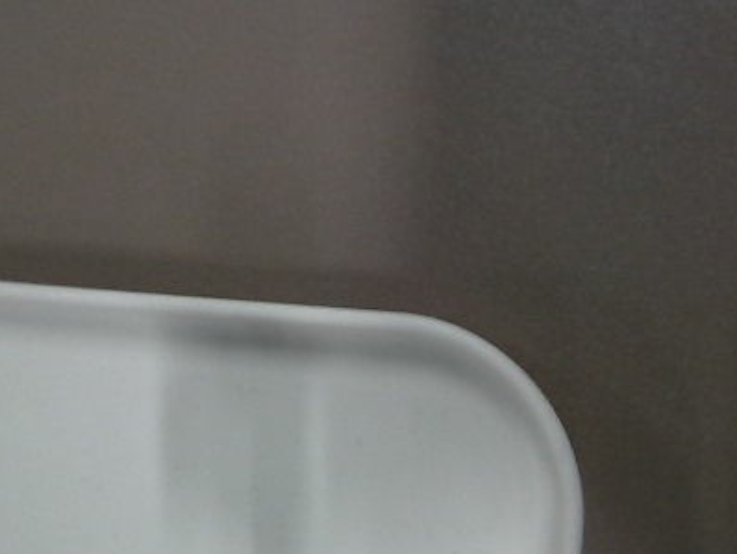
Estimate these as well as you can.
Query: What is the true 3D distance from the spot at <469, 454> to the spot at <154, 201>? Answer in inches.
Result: 3.5 inches
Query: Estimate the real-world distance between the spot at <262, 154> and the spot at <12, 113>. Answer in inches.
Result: 2.5 inches
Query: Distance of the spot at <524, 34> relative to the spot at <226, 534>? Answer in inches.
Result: 4.8 inches
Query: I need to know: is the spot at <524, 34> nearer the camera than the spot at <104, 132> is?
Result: yes
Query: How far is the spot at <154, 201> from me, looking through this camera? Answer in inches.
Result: 7.6 inches
